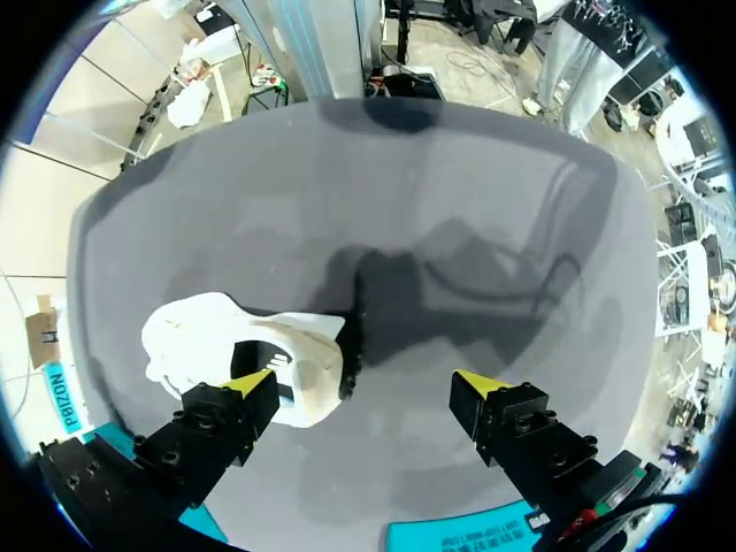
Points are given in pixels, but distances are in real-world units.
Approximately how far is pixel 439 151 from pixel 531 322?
0.772 feet

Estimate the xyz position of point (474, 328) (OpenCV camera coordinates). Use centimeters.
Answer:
(12.0, 5.2, 24.8)

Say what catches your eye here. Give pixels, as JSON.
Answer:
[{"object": "shoe", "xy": [248, 351]}]

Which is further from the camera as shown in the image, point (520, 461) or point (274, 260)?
point (274, 260)

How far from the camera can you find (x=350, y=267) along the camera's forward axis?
257 mm

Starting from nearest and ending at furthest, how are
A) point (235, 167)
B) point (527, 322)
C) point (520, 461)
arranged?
point (520, 461) < point (527, 322) < point (235, 167)

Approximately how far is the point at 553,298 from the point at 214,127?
54.9cm

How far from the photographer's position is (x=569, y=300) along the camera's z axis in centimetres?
24.0

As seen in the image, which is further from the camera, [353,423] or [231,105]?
[231,105]

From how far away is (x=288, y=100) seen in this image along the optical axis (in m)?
0.75

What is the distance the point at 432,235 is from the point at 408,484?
0.33m

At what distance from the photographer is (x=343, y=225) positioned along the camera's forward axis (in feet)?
0.85

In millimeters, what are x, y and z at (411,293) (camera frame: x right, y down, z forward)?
(47, 13, 253)

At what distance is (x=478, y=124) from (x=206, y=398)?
1.226 feet

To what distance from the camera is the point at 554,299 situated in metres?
0.24

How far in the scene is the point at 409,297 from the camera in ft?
0.83

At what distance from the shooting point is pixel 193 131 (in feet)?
3.62

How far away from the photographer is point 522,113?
38.86 inches
